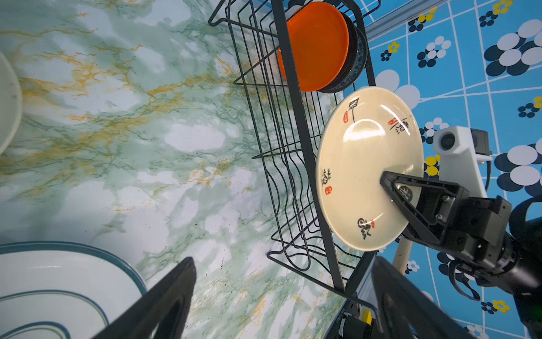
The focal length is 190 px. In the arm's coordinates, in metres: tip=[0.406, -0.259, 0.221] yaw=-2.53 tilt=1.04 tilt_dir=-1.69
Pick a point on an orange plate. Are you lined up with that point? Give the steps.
Orange plate: pixel (317, 27)
Spot straight below the gripper: (152, 232)
Offset right in the image ≈ 0.204 m
Offset up in the image ≈ 0.353 m
Image right, in the arm's axes = (cos(yaw), sin(yaw)) = (cos(-2.53), sin(-2.53)) = (-0.819, -0.574)
Image up, in the arm's axes = (-sin(yaw), cos(yaw)) = (0.574, -0.819)
Move = offset right · image right + offset up · image up = 0.204 · (-0.819, -0.574) + 0.353 · (0.574, -0.819) = (0.036, -0.406) m
New position = tip + move = (0.406, -0.259) + (0.036, -0.406) = (0.442, -0.665) m
Distance to move = √(0.036² + (-0.406)²) = 0.408 m
Lined up (within 0.02 m)? 0.408 ≥ 0.02, so no
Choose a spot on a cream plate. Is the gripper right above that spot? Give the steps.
Cream plate: pixel (371, 140)
Spot straight below the gripper: (152, 232)
Offset right in the image ≈ 0.151 m
Offset up in the image ≈ 0.098 m
Image right, in the arm's axes = (cos(yaw), sin(yaw)) = (cos(-2.53), sin(-2.53)) = (-0.819, -0.574)
Image up, in the arm's axes = (-sin(yaw), cos(yaw)) = (0.574, -0.819)
Move = offset right · image right + offset up · image up = 0.151 · (-0.819, -0.574) + 0.098 · (0.574, -0.819) = (-0.067, -0.167) m
New position = tip + move = (0.406, -0.259) + (-0.067, -0.167) = (0.339, -0.426) m
Distance to move = √((-0.067)² + (-0.167)²) = 0.180 m
Lined up (within 0.02 m)? 0.180 ≥ 0.02, so no
